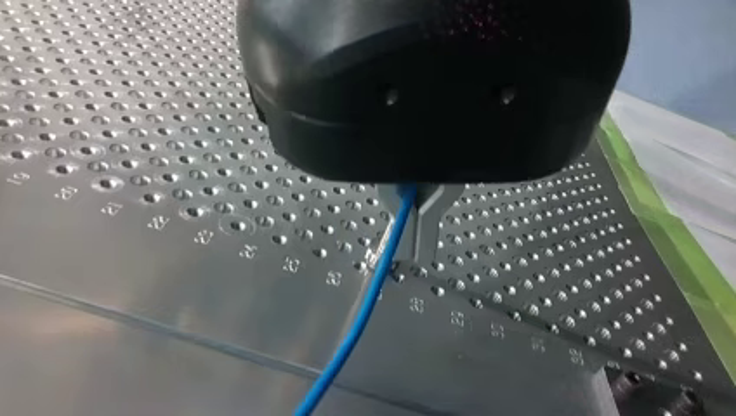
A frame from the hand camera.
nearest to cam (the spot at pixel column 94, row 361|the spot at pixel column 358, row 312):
the spot at pixel column 94, row 361
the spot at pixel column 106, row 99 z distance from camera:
0.297 meters
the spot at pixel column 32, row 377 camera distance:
0.158 meters
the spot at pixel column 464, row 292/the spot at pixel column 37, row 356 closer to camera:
the spot at pixel column 37, row 356
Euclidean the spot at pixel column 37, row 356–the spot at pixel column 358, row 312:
0.114 meters
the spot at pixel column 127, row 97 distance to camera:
0.305 meters
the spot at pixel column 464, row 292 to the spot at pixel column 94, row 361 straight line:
0.162 meters
